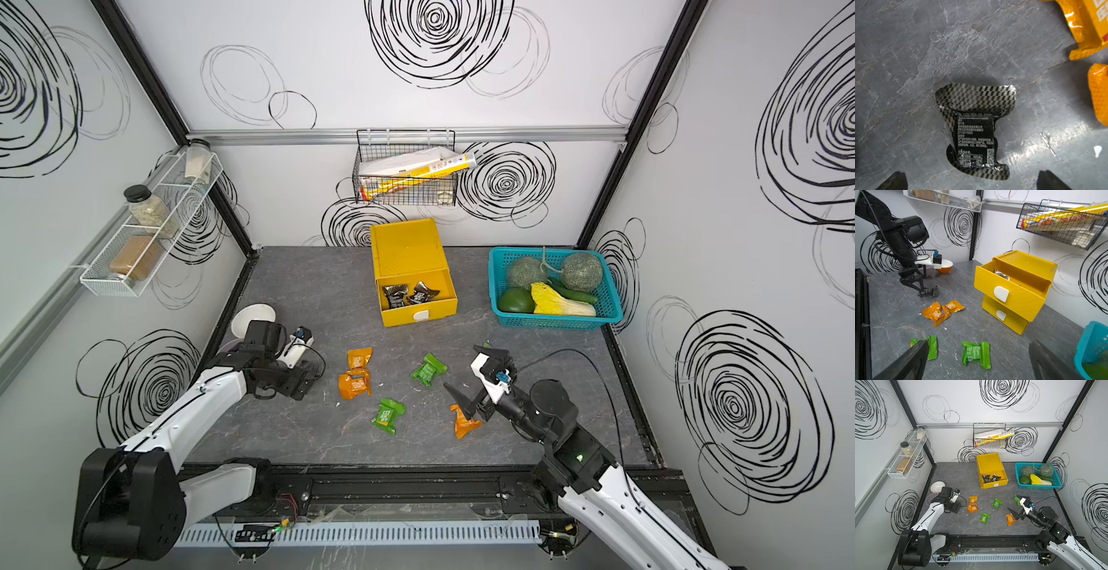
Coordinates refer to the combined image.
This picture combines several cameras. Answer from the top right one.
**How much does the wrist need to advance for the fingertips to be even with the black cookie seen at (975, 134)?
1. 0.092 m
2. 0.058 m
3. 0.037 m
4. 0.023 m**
3. 0.037 m

